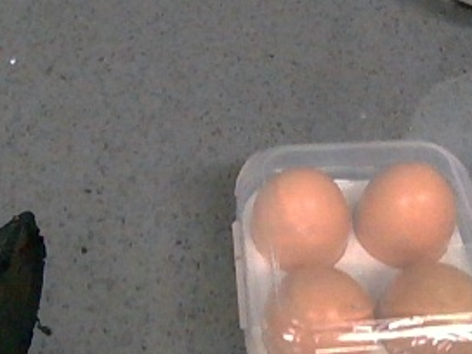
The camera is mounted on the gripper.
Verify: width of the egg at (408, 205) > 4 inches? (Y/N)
N
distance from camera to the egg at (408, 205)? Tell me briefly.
The camera is 11.6 inches from the egg at (408, 205).
